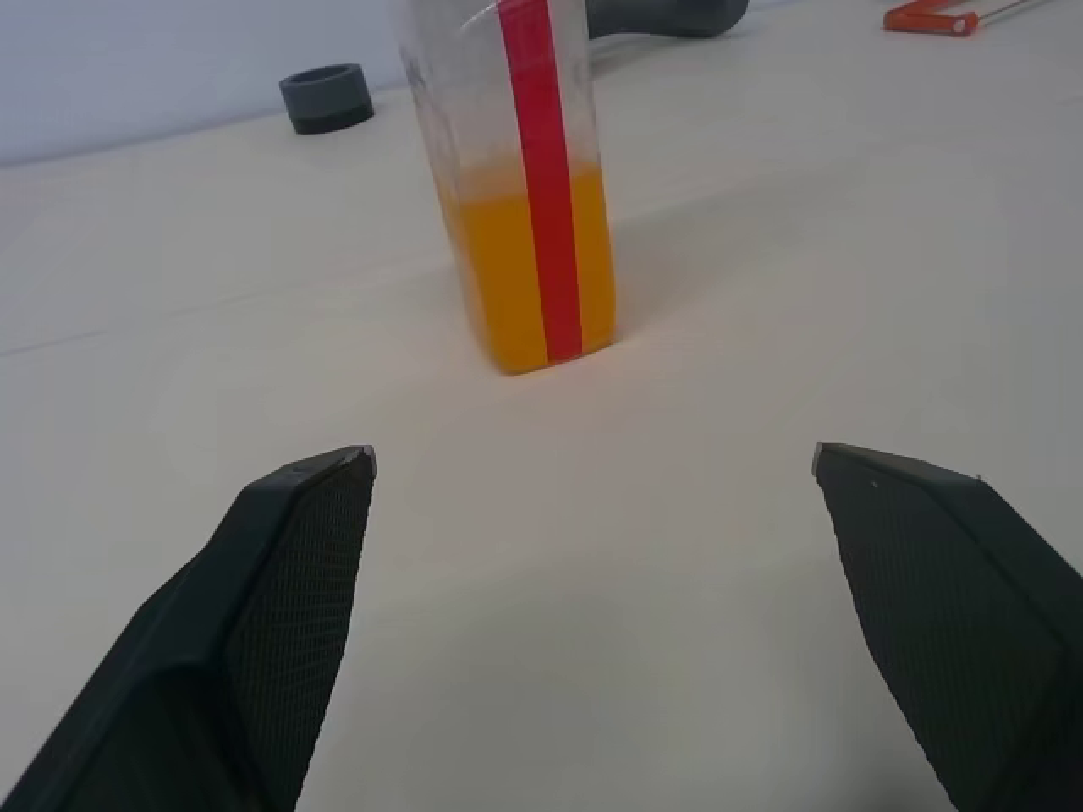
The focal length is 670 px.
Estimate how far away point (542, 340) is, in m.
0.198
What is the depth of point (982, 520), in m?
0.069
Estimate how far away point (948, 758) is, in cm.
7.1
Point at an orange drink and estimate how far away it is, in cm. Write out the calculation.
Pixel: (508, 279)
Endpoints: (438, 189), (601, 171)
Span in the image = √((601 − 438)² + (189 − 171)²) = 164 px
Actual span ≈ 4.4 cm
Depth = focal length × actual span / span in the image = 670 × 4.4 / 164 = 18.0 cm
